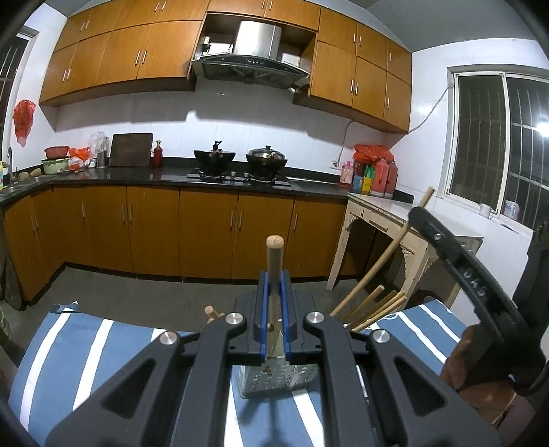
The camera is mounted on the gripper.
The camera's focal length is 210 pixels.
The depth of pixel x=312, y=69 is 1320 millimetres.
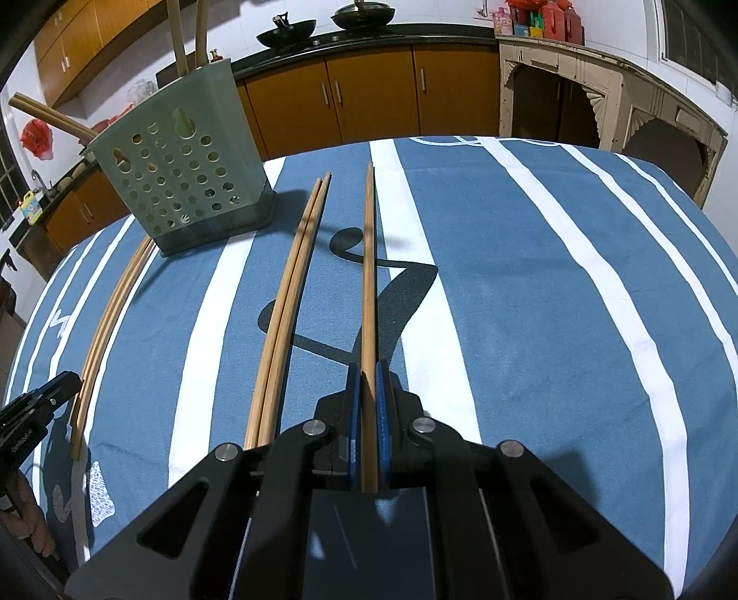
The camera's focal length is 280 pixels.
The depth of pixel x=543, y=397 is 110 millimetres.
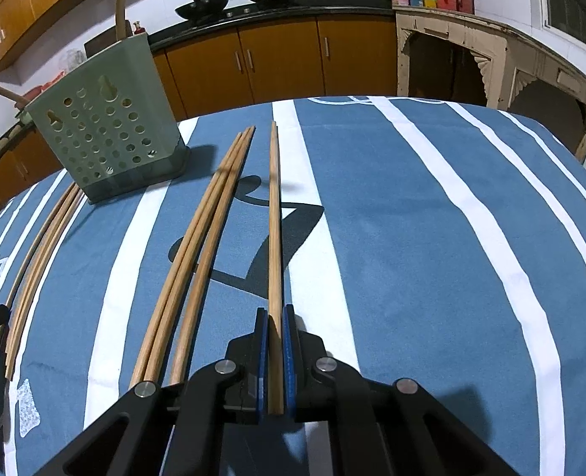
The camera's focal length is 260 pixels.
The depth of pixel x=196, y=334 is 127 millimetres.
